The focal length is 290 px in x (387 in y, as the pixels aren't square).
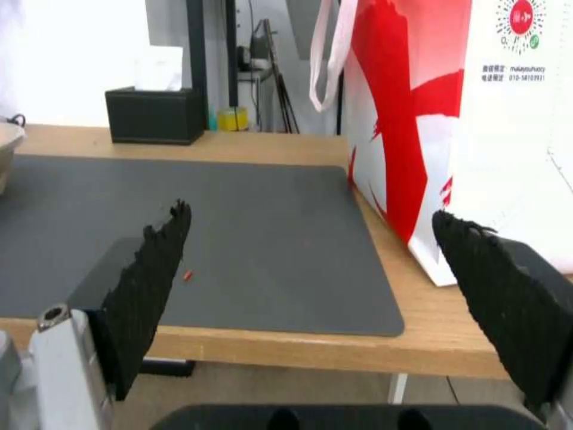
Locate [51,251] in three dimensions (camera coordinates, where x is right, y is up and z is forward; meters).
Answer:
(-0.282, -0.032, 0.339)

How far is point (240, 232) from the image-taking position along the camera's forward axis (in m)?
0.380

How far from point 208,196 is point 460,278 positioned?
1.341 feet

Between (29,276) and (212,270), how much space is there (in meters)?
0.195

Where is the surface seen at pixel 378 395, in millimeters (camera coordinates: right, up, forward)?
(367, -545, 1158)

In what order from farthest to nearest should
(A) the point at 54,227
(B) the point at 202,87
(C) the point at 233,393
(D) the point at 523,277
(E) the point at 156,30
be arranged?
(C) the point at 233,393
(B) the point at 202,87
(E) the point at 156,30
(A) the point at 54,227
(D) the point at 523,277

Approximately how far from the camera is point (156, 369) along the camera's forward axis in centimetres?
121.2

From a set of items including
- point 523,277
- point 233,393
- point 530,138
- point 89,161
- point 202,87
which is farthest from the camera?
point 233,393

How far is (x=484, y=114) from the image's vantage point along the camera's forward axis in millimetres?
256

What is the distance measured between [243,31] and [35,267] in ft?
8.596

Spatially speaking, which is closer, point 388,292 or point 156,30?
point 388,292

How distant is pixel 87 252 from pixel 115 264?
0.323 meters

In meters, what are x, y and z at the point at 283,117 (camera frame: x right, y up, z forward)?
(-0.047, 0.730, 2.867)

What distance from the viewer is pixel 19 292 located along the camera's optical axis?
0.284 meters

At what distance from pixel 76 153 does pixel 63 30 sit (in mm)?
362

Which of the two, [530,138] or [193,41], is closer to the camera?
[530,138]

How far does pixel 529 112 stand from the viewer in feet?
0.840

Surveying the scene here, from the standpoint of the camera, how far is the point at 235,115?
1.070 metres

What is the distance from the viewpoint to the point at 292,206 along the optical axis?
1.442 ft

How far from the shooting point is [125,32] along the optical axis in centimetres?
78.8

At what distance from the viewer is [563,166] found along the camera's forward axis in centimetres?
26.9

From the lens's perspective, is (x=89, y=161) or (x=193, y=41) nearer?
(x=89, y=161)

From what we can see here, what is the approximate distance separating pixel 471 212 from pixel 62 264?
0.436 metres
